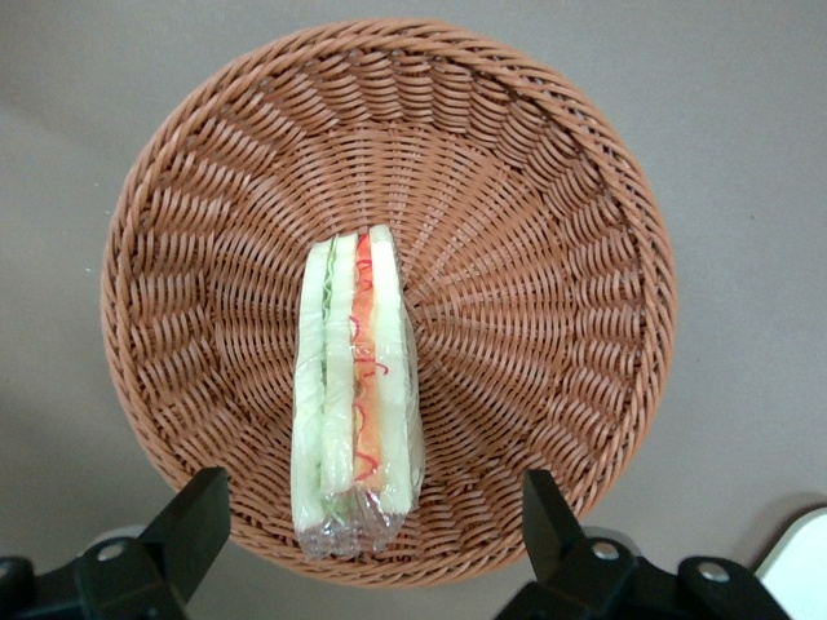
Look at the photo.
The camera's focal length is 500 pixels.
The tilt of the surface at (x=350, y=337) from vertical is 46 deg.
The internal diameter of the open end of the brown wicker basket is 0.272m.
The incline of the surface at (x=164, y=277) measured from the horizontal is 58 deg.
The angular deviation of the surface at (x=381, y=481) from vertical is 59 deg.
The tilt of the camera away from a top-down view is 8 deg.
